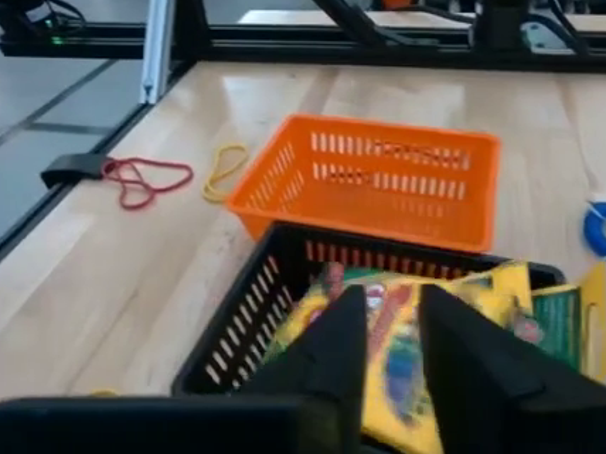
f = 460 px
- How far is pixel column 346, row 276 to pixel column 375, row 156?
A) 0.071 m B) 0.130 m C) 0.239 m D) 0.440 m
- B)
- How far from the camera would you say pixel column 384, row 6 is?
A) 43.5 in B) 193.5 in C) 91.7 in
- C)
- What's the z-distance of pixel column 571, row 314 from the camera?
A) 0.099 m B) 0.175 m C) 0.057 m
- B)
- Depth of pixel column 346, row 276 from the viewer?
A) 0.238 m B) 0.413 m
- A)
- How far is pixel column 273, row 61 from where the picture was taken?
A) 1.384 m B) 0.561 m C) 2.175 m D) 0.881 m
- B)
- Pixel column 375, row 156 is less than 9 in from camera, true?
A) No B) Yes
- A)
